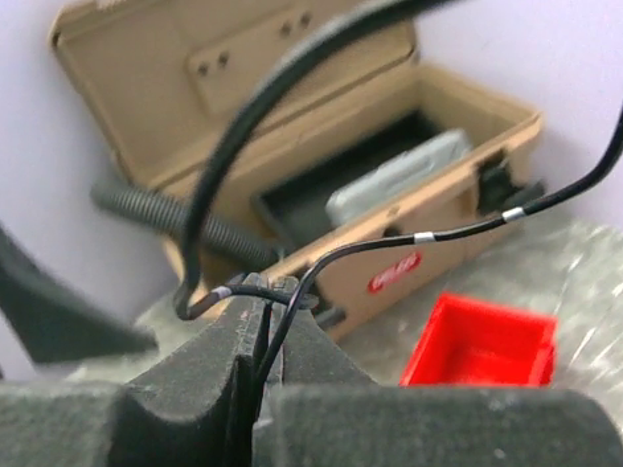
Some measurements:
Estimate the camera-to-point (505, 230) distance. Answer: About 77 cm
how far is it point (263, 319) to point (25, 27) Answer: About 65 cm
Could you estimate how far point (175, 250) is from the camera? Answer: About 66 cm
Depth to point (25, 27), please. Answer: About 63 cm
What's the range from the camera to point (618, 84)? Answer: About 63 cm
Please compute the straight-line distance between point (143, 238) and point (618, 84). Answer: About 64 cm
